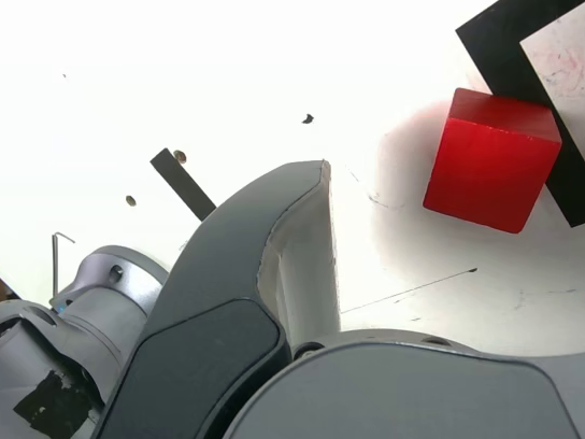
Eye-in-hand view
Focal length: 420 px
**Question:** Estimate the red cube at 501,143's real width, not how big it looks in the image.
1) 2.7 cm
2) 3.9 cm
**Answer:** 2

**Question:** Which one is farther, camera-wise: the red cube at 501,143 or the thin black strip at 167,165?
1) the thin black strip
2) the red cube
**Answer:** 1

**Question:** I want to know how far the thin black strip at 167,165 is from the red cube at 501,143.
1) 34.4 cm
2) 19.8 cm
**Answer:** 2

